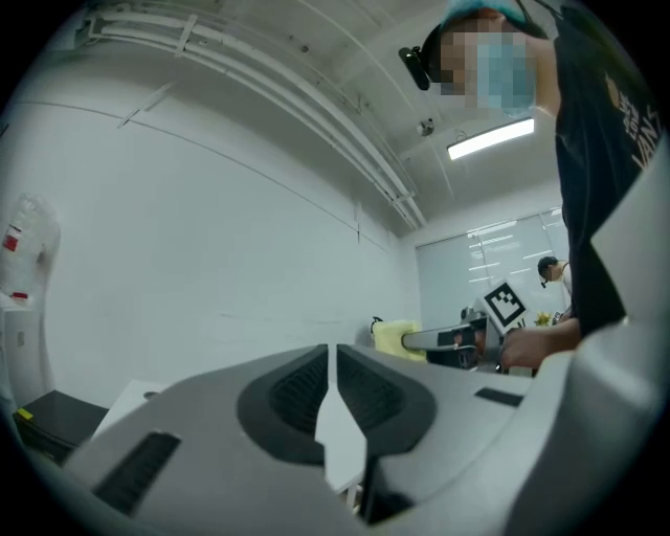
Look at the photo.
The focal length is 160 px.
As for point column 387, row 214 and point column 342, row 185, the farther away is point column 387, row 214.
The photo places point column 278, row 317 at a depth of 1.00 meters.
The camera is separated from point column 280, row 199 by 1.20 meters.
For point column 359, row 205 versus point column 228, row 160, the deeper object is point column 359, row 205.
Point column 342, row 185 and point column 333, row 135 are 0.72 meters apart.
